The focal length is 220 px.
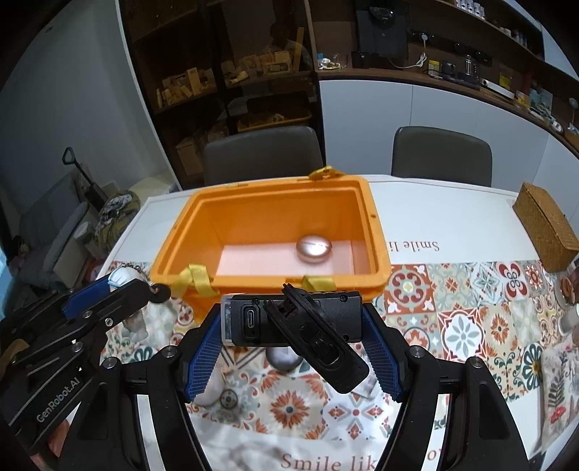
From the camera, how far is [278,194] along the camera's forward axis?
0.346 m

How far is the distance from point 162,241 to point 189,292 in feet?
1.159

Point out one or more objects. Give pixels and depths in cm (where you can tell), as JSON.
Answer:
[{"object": "woven box", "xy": [545, 232]}, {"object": "patterned tablecloth", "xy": [470, 319], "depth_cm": 28.1}]

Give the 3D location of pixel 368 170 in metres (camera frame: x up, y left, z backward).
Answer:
(0.374, -0.356, -0.967)

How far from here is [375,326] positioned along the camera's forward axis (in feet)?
0.304

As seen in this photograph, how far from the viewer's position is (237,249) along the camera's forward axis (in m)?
0.443

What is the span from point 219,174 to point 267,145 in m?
0.183

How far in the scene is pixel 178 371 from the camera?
0.067m

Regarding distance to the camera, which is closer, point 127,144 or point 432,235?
point 432,235

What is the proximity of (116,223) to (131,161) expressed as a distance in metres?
0.671

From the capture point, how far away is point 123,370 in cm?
6.1

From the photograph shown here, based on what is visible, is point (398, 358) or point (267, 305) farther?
point (267, 305)

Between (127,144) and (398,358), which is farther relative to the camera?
(127,144)

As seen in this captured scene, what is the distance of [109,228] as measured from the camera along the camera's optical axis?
1023 mm

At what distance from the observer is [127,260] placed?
1.634 feet

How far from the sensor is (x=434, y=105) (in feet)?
2.214

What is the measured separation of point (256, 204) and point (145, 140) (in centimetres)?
153.7

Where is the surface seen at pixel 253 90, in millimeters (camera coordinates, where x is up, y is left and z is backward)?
(1057, 262, -1198)
